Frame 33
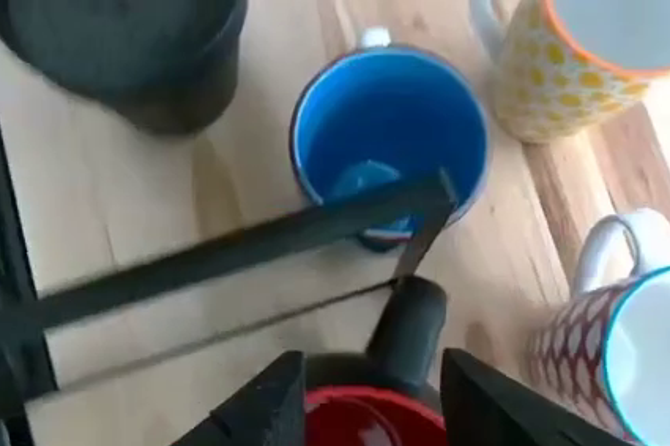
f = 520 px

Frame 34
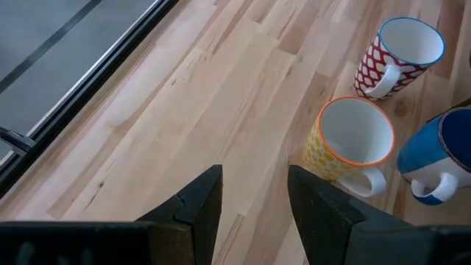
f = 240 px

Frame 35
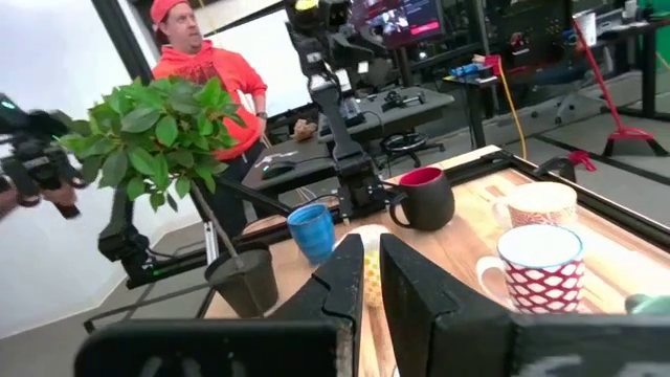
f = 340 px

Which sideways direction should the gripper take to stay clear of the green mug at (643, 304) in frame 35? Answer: left
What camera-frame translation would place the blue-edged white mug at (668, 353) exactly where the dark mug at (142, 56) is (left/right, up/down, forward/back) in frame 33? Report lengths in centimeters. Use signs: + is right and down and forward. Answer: [-22.7, -13.3, +2.2]
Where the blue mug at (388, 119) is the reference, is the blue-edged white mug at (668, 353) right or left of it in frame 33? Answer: right
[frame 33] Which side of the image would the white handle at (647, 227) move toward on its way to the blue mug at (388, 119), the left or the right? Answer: left
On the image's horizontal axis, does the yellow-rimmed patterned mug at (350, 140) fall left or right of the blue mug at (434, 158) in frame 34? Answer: left
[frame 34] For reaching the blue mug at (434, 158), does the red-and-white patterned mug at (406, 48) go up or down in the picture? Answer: down
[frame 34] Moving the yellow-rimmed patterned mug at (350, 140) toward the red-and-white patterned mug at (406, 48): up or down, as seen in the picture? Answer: up
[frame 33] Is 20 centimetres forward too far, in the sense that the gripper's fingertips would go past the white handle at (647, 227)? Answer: Yes.
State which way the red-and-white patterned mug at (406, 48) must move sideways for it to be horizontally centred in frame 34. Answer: left
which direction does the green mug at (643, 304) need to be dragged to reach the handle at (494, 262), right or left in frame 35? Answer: left
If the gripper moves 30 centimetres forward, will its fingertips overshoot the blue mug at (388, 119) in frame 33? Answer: Yes.
